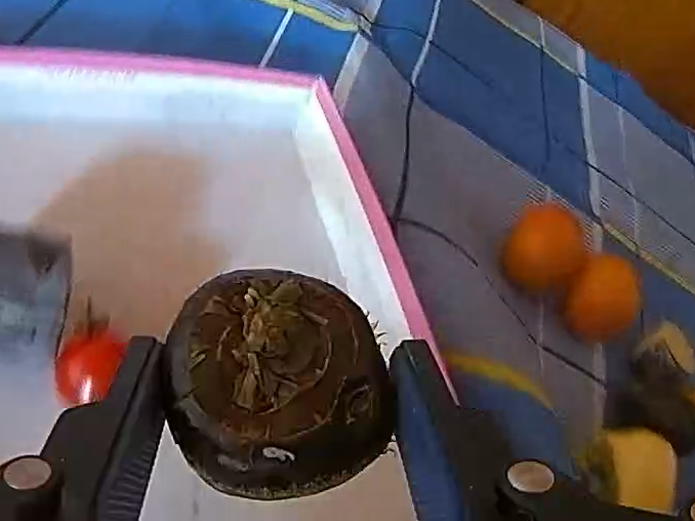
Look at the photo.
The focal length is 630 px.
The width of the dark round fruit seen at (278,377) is 4.0 centimeters.
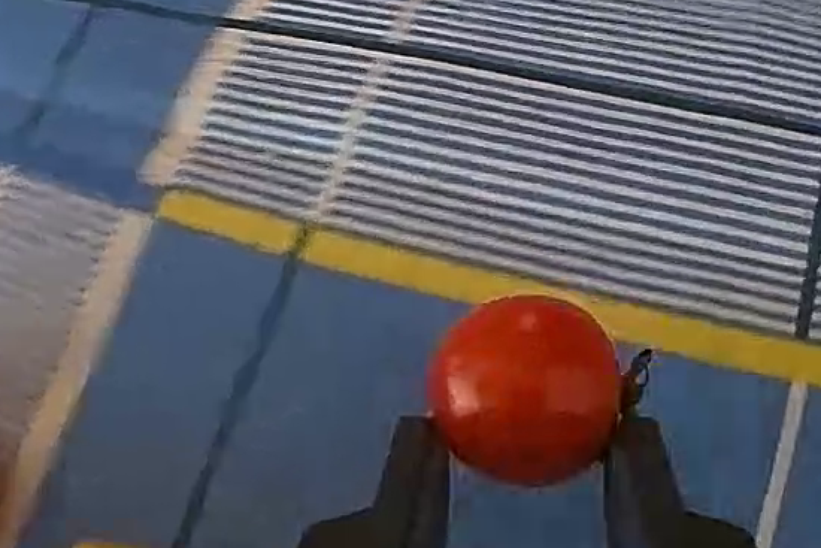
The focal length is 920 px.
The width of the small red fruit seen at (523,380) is 2.4 centimeters.
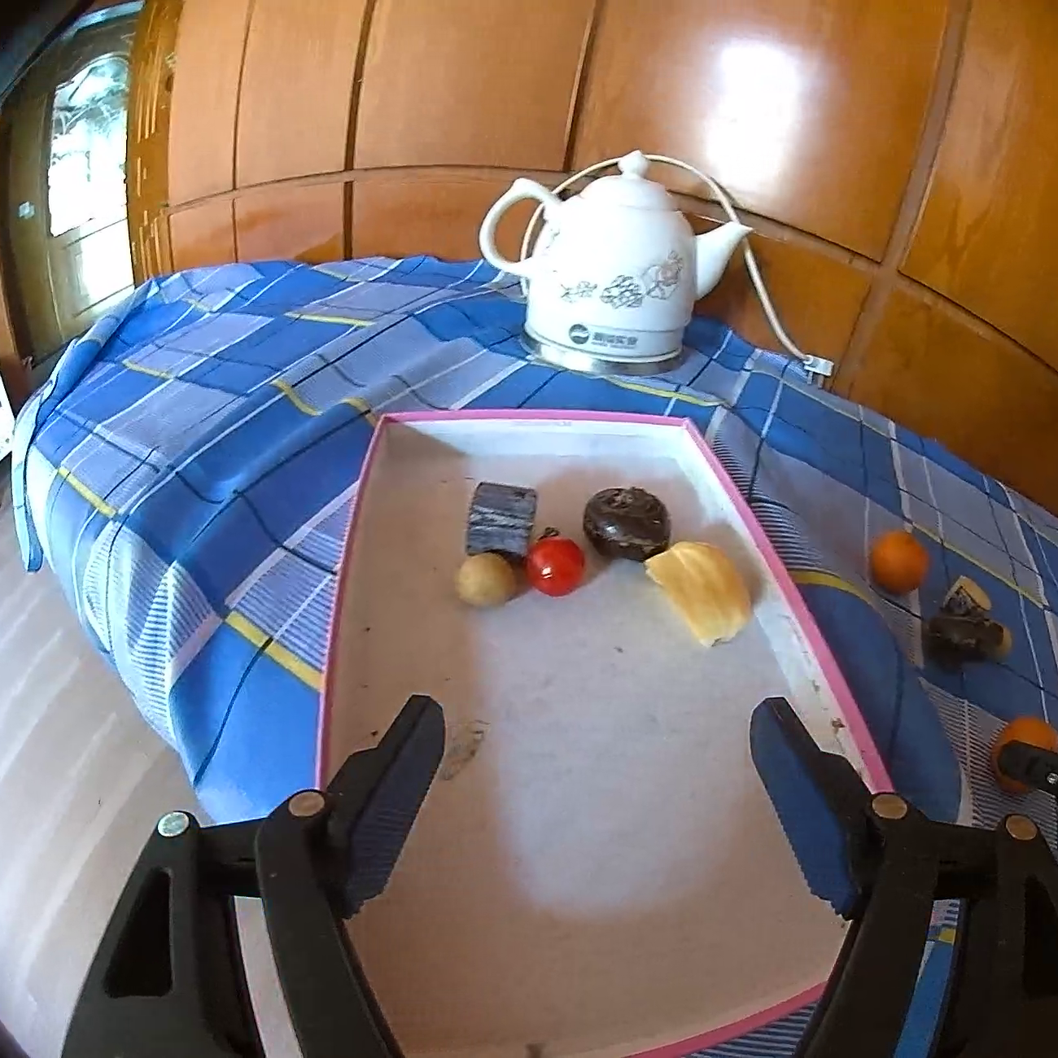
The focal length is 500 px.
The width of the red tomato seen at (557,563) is 2.6 centimeters.
